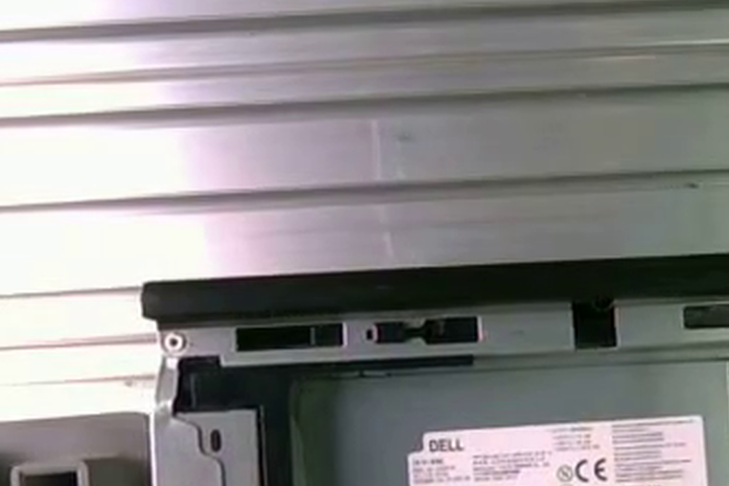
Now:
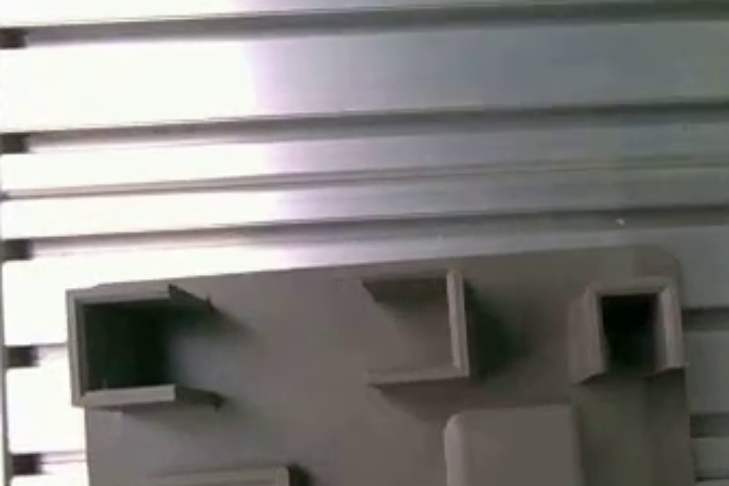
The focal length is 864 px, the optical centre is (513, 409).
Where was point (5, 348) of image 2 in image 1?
out of view
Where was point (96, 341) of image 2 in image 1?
out of view
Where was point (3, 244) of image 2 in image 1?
out of view
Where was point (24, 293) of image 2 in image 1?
out of view
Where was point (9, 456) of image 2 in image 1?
out of view
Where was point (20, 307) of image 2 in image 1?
out of view
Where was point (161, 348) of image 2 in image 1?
out of view
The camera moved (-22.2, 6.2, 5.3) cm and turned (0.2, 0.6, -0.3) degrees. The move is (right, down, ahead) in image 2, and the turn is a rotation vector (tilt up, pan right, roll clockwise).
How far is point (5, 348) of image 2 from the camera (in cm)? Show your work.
Match in image 1: out of view, so can't triangulate
Estimated depth ≈ 31.5 cm
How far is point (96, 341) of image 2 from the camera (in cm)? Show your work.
Match in image 1: out of view, so can't triangulate
Estimated depth ≈ 27.8 cm
